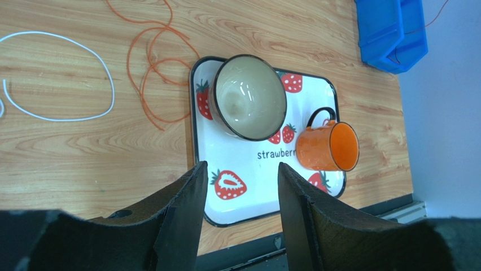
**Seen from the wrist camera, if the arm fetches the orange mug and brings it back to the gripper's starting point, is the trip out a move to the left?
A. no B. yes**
A. no

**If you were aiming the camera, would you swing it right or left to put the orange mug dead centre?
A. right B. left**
A. right

